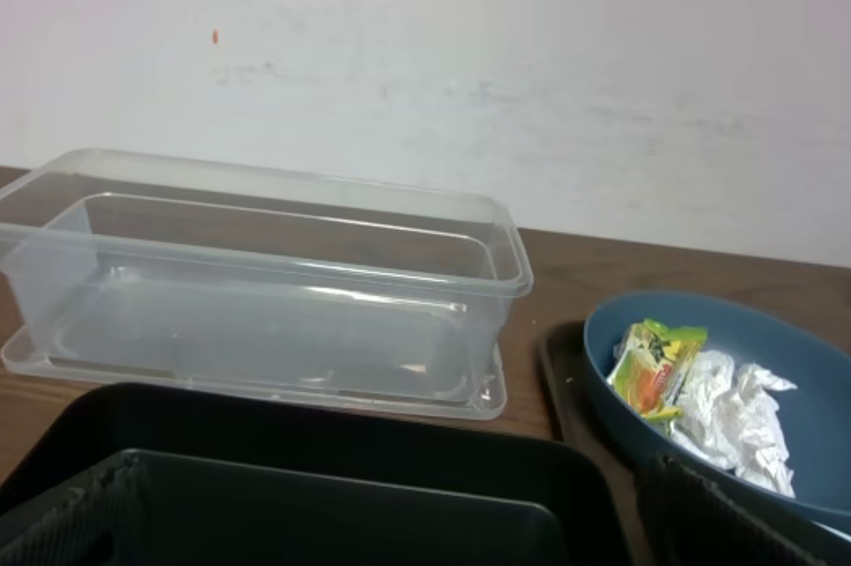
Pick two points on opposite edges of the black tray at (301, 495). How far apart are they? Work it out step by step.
True span ≈ 27.2 cm
Edges: (16, 468), (620, 532)
Span in pixels = √((620 - 16)² + (532 - 468)²) = 607 px
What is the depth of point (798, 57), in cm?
51.2
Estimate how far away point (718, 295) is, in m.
0.530
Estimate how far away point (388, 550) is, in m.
0.257
